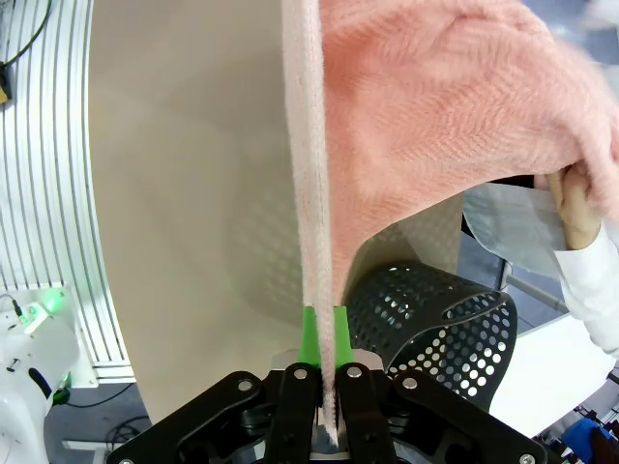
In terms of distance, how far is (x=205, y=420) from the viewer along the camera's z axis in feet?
0.264

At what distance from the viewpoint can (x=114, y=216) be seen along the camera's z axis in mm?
434

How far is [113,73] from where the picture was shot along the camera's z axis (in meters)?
0.382

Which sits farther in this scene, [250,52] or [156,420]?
[156,420]

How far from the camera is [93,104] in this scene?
15.18 inches

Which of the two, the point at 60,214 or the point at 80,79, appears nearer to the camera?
the point at 80,79

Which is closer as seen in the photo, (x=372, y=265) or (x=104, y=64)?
(x=104, y=64)

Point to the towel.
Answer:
(434, 115)

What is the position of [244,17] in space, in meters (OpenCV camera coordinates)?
(-0.091, -0.300, 0.408)

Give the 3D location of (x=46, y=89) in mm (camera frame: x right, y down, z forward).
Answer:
(-469, -263, 455)

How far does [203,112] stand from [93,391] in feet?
5.277

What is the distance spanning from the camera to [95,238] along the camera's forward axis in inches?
21.68

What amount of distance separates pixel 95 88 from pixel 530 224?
671 mm

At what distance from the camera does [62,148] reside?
1.622ft

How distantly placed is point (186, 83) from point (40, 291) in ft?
1.593

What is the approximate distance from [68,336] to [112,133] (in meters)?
0.415

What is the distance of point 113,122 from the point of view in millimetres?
401

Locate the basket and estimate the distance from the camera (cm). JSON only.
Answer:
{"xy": [426, 309], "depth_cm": 39.5}

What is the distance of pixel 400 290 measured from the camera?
470 millimetres
